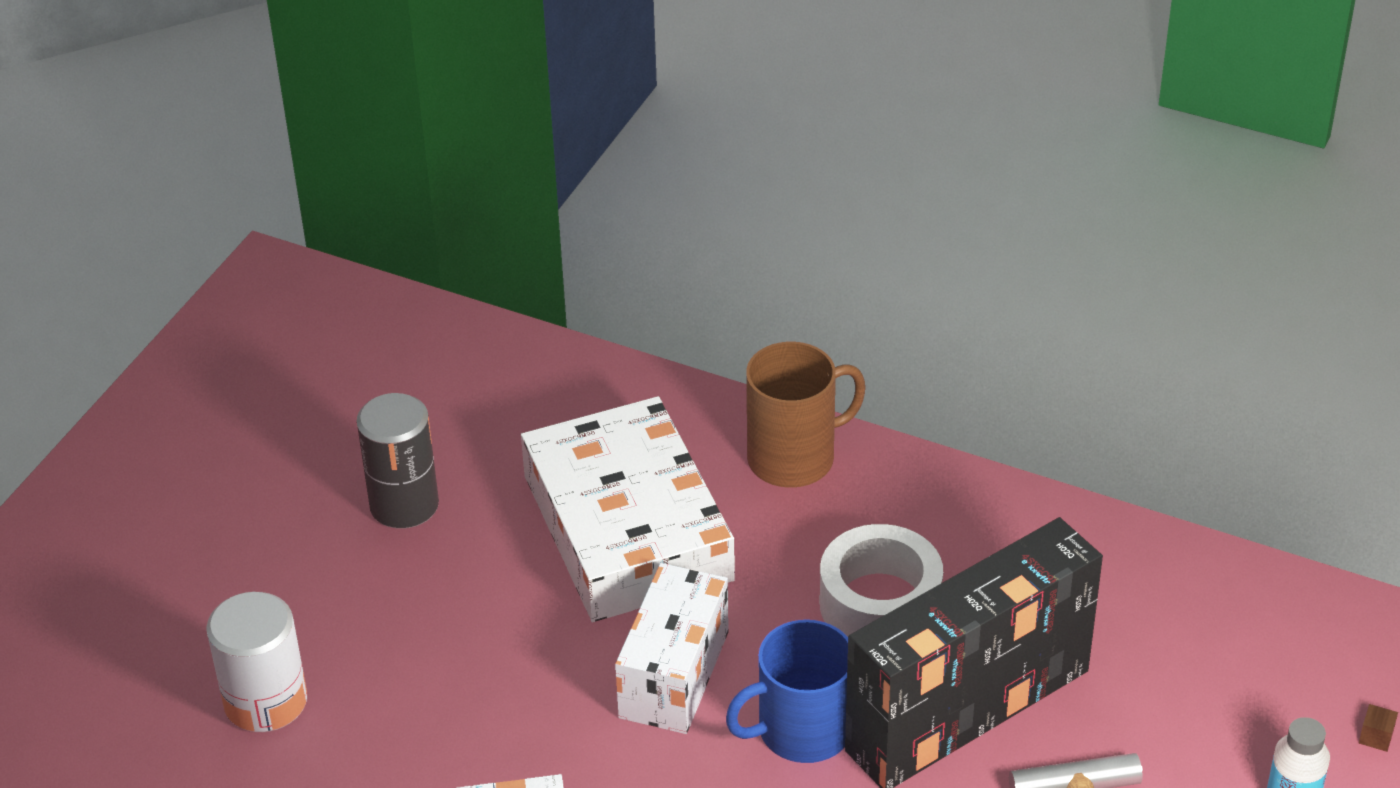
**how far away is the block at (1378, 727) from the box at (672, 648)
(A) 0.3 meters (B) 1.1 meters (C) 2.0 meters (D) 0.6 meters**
(D) 0.6 meters

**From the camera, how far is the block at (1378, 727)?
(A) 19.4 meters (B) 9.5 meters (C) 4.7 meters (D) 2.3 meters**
(D) 2.3 meters

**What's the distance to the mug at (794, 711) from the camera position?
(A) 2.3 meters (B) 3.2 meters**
(A) 2.3 meters

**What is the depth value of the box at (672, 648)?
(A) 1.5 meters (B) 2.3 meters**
(B) 2.3 meters

